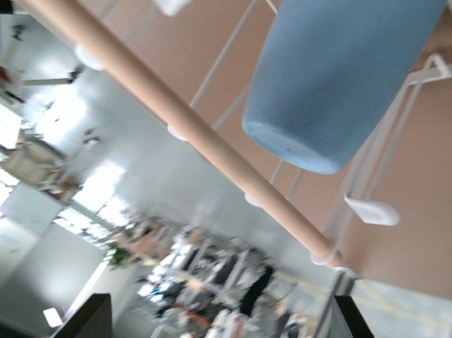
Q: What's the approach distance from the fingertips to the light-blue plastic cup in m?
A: I'd say 0.009 metres.
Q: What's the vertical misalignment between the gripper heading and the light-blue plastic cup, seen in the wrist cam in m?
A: 0.114 metres up in the tool frame.
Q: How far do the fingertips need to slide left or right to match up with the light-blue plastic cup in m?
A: 0.053 metres to the right, roughly.
